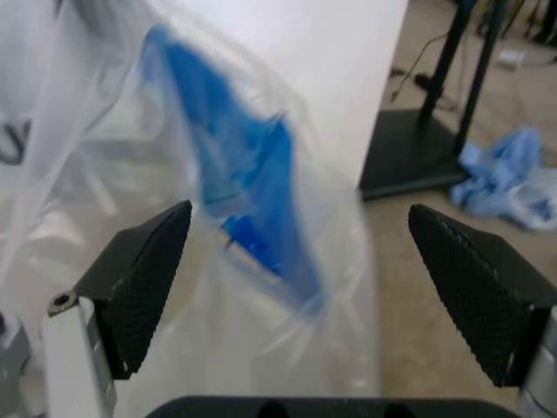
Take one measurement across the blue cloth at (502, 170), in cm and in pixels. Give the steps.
Actual span ≈ 27.6 cm
Endpoints: (459, 160), (526, 177)
Span in the image = √((526 - 459)² + (177 - 160)²) = 69 px
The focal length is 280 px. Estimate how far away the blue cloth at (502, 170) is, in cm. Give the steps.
Distance from the camera = focal length · actual span / span in the image = 280 · 27.6 / 69 = 112.0 cm
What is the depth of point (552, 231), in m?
1.097
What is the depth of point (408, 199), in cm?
113.9
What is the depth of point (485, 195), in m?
1.123
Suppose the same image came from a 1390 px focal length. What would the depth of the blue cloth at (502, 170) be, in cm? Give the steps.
Distance from the camera = focal length · actual span / span in the image = 1390 · 27.6 / 69 = 556.0 cm
